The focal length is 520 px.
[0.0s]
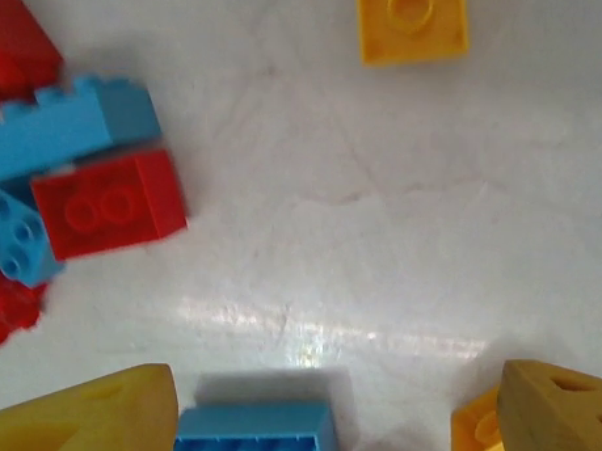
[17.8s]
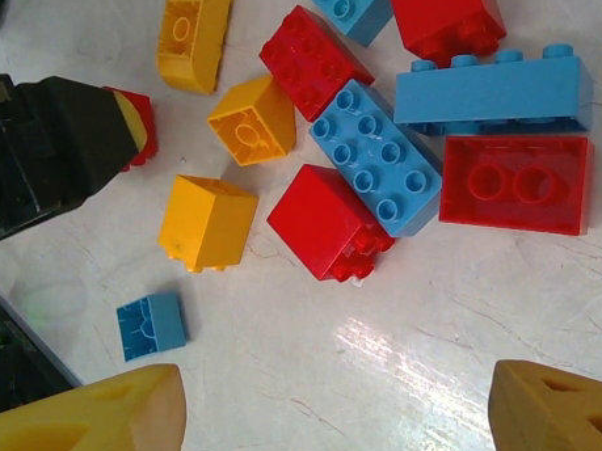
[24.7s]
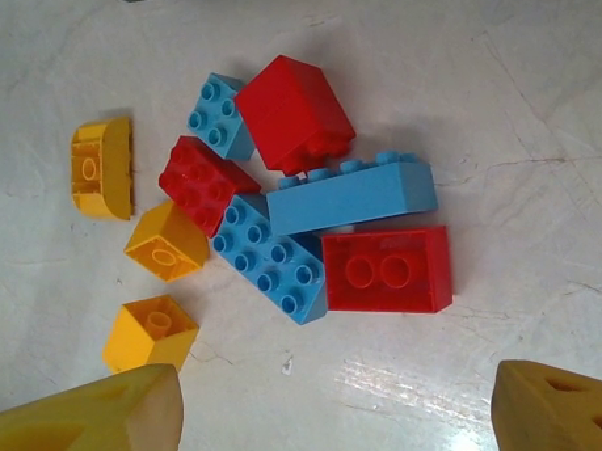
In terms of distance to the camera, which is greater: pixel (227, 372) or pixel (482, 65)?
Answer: Pixel (227, 372).
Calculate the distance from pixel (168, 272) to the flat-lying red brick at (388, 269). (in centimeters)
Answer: Roughly 14.0 centimetres.
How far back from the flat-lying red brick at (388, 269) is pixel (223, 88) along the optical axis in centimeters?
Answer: Roughly 4.7 centimetres.
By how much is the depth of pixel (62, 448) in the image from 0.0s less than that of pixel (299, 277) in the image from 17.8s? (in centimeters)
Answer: 19.0 centimetres.
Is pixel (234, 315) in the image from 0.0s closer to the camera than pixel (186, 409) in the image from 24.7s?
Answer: Yes.
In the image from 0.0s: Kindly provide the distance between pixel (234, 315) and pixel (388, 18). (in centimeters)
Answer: Roughly 12.9 centimetres.
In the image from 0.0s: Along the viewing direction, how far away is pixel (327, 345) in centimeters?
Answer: Roughly 20.5 centimetres.
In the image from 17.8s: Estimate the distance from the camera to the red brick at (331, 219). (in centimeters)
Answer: Roughly 20.7 centimetres.
